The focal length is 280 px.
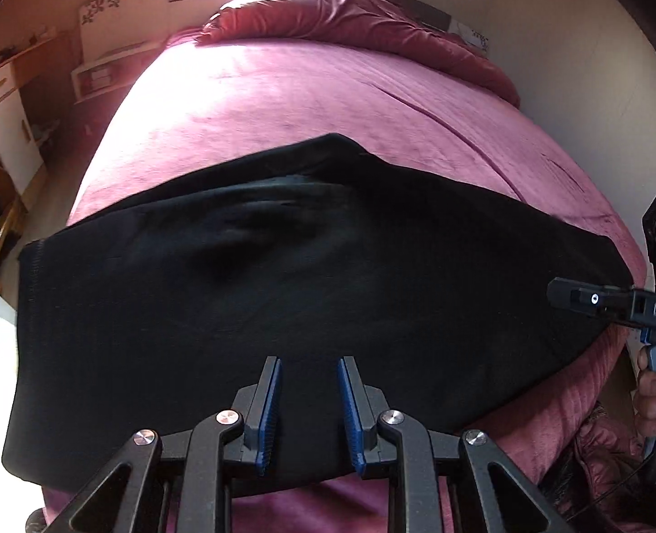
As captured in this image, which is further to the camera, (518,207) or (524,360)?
(518,207)

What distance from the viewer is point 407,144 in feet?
1.05

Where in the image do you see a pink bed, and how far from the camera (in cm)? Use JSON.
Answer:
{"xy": [316, 98], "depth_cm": 36.0}

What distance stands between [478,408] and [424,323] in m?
0.07

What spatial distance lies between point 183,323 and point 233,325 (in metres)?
0.03

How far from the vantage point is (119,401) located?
0.11 meters

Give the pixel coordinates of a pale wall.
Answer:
[588,86]

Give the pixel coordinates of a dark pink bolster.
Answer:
(361, 17)

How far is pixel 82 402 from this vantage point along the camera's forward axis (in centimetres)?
9.9

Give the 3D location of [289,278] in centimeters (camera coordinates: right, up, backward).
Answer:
(-2.3, -0.7, -16.8)

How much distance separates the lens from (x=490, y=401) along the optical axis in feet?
0.50

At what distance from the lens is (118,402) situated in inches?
4.22

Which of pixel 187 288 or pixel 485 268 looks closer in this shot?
pixel 187 288

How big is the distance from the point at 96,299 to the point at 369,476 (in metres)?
0.18

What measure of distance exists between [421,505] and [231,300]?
0.14m

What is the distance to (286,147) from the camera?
230 millimetres

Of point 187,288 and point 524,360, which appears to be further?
point 524,360

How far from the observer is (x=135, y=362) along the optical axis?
4.72 inches

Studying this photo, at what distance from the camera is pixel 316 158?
0.23m

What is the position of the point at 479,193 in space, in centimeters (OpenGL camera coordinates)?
(16.3, 8.1, -26.3)
